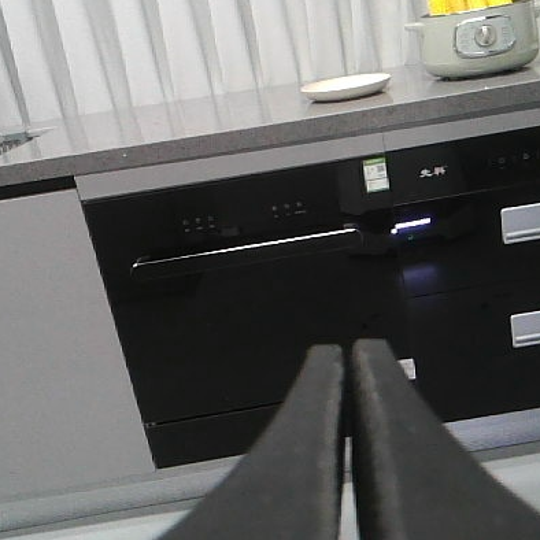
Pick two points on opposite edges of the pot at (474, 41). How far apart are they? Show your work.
Actual span ≈ 23.5 cm
Endpoints: (421, 51), (536, 30)
Apparent span = √((536 − 421)² + (51 − 30)²) = 117 px
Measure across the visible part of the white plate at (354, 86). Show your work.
Actual span ≈ 17.7 cm
Endpoints: (304, 94), (388, 81)
Apparent span = √((388 − 304)² + (94 − 81)²) = 85 px
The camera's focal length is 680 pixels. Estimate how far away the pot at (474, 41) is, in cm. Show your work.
Distance from the camera = focal length × actual span ÷ apparent span = 680 × 23.5 ÷ 117 = 136.6 cm
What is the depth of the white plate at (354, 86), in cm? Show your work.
Distance from the camera = focal length × actual span ÷ apparent span = 680 × 17.7 ÷ 85 = 141.6 cm
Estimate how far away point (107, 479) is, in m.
1.50
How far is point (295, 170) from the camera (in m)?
1.31
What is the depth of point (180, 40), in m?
1.84
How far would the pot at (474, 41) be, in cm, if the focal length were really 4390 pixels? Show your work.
Distance from the camera = focal length × actual span ÷ apparent span = 4390 × 23.5 ÷ 117 = 881.8 cm
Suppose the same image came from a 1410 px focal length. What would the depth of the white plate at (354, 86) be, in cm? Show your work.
Distance from the camera = focal length × actual span ÷ apparent span = 1410 × 17.7 ÷ 85 = 293.6 cm
